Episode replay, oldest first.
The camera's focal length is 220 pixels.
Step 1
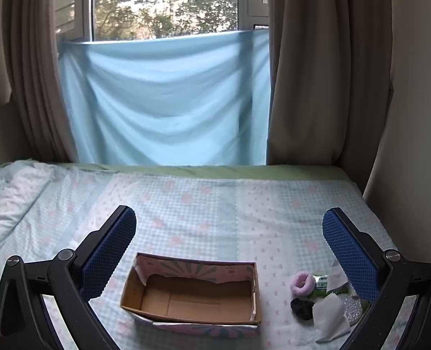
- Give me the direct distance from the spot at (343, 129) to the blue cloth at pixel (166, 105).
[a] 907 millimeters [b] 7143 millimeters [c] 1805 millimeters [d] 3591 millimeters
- [a]
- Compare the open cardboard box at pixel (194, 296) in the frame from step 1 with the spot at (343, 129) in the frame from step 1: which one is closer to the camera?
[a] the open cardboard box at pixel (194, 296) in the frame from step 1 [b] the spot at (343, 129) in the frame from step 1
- [a]
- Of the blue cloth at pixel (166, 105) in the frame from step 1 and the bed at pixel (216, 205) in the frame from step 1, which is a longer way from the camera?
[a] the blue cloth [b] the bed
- [a]
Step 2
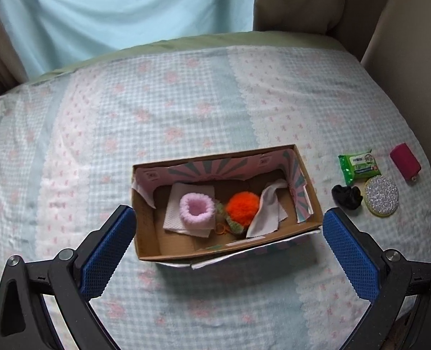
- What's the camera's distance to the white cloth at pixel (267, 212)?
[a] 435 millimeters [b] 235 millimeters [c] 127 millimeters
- [a]
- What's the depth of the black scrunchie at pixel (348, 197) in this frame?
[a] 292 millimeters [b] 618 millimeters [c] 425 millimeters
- [c]
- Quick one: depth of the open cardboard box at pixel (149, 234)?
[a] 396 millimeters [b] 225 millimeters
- [a]
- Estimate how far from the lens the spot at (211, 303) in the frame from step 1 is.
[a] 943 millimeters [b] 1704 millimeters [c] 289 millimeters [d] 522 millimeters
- [d]
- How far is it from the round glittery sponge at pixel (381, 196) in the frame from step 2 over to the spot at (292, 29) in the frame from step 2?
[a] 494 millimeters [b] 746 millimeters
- [b]
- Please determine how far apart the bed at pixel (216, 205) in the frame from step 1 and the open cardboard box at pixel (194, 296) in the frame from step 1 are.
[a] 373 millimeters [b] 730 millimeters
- [a]
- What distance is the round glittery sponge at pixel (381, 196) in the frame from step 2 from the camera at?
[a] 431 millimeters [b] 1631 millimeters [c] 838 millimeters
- [a]
